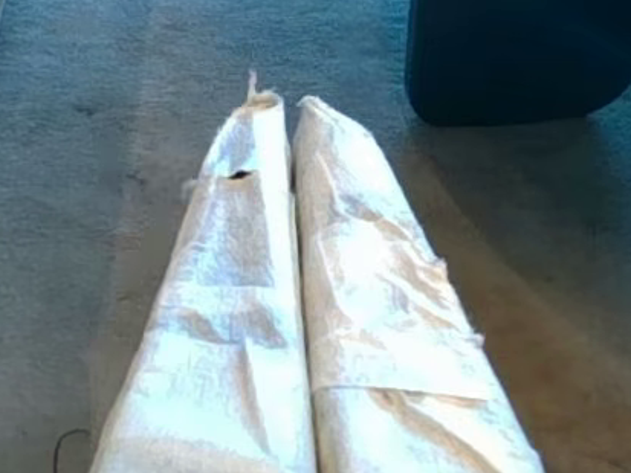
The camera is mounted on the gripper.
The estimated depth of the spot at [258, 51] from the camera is 1120mm.
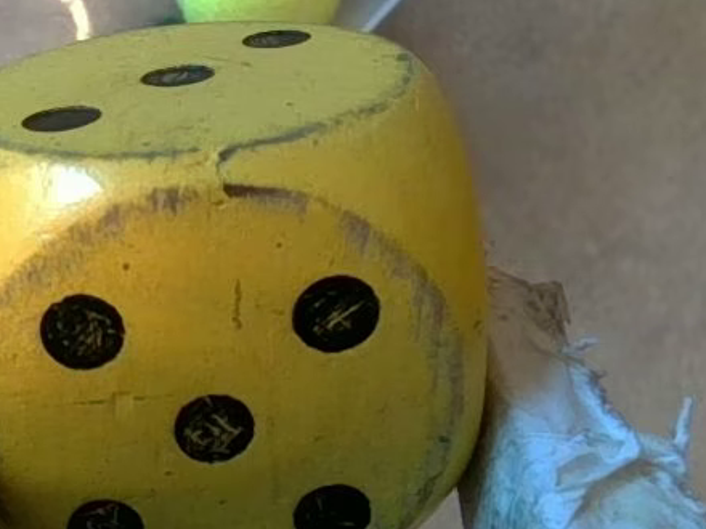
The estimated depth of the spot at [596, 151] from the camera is 503mm.
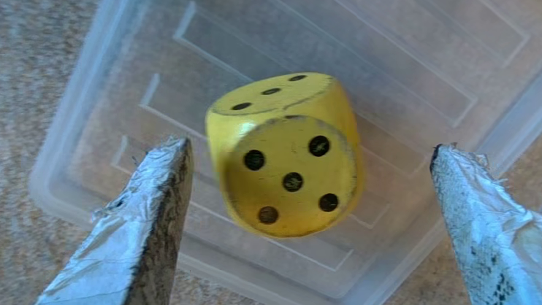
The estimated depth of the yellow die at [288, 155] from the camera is 132mm.
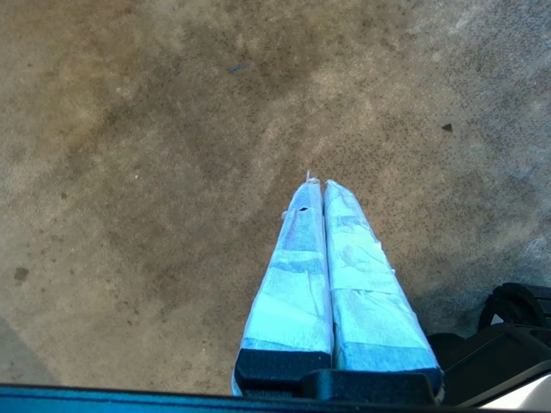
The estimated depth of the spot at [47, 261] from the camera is 547mm.
